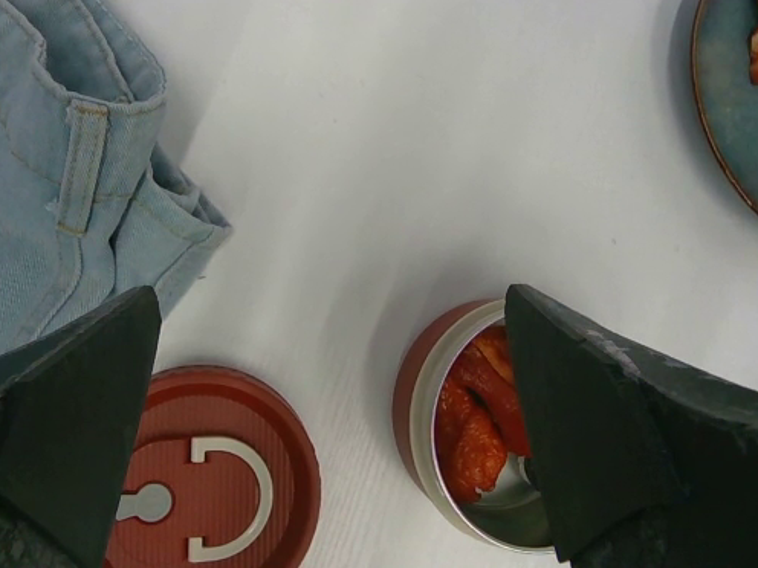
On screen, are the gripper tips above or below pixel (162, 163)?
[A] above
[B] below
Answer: [B]
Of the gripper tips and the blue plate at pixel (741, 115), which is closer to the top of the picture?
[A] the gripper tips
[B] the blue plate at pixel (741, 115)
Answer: [B]
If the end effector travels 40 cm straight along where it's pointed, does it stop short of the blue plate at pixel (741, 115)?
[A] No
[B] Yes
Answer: [A]
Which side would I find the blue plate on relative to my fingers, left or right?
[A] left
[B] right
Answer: [B]
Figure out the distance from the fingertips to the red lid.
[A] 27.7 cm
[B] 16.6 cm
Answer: [B]
